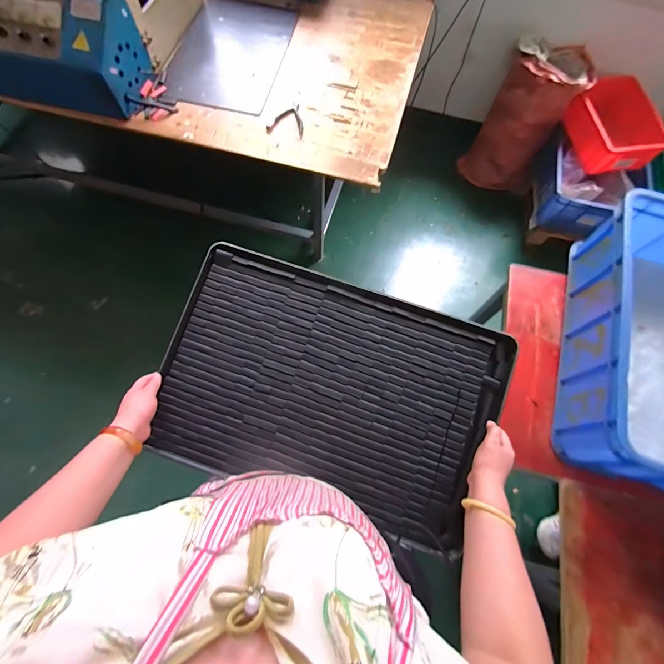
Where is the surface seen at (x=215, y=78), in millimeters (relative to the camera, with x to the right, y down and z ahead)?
(-393, -855, 1145)

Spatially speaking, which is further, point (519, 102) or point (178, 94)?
point (519, 102)

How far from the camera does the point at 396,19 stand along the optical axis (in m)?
1.262

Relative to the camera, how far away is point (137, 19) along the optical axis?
0.991 meters

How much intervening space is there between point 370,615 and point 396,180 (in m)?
1.914

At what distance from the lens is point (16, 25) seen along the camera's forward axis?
0.902 m

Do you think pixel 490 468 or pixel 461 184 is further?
pixel 461 184

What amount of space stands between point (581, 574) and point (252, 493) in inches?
27.81

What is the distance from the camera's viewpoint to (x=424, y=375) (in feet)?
1.985

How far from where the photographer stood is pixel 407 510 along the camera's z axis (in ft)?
1.927

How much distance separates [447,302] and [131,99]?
1.494 m

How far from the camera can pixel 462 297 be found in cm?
170.3

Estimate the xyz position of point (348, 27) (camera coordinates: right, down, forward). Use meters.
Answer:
(0.059, -1.106, 1.235)

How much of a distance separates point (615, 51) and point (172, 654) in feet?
7.382

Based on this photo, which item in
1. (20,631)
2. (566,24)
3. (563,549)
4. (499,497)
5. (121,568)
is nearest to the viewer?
(20,631)

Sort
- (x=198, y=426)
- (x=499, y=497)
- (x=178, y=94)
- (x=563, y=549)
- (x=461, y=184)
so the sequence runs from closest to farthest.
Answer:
(x=499, y=497), (x=198, y=426), (x=563, y=549), (x=178, y=94), (x=461, y=184)

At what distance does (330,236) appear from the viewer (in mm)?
1781

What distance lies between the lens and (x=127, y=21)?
3.124ft

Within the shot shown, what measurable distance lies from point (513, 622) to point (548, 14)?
203.8cm

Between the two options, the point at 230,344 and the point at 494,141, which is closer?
the point at 230,344

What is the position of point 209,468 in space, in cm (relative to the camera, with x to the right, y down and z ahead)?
(-21.7, 24.2, 60.4)

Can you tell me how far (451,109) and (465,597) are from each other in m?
1.966

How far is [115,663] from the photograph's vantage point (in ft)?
0.602
